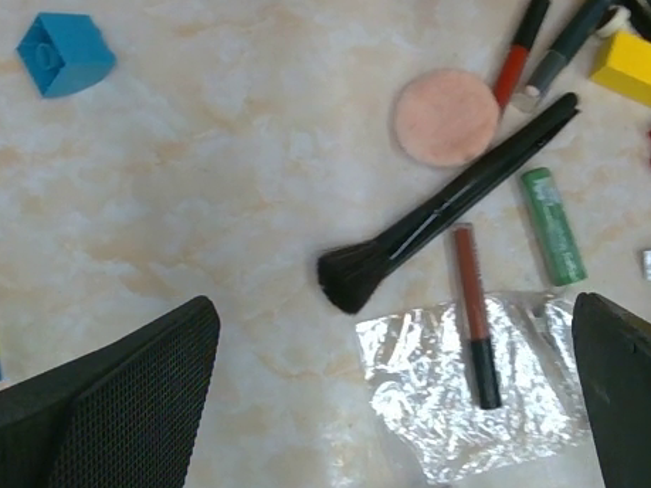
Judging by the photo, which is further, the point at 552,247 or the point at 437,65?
the point at 437,65

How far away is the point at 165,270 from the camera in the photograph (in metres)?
0.342

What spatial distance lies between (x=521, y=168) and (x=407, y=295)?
103 mm

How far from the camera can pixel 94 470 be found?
0.305 ft

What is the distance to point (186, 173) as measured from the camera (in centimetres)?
34.8

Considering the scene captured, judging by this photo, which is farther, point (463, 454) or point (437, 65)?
point (437, 65)

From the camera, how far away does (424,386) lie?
339 mm

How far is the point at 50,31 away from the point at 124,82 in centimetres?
4.5

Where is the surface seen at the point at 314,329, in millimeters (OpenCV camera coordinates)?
(-5, 47, 341)

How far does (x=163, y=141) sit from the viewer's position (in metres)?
0.349

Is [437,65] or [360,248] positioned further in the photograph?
[437,65]

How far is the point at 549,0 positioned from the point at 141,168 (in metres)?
0.259

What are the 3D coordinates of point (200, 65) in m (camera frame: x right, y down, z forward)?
(-0.070, -0.101, 0.355)

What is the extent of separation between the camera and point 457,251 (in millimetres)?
342

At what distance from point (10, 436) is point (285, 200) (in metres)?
0.277

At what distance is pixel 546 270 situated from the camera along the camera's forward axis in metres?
0.348

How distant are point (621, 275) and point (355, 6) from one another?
227 millimetres

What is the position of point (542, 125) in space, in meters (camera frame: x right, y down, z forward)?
(0.127, -0.069, 0.345)

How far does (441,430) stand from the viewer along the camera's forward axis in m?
0.337

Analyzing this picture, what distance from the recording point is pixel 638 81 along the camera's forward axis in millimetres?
341

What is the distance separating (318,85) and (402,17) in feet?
0.220
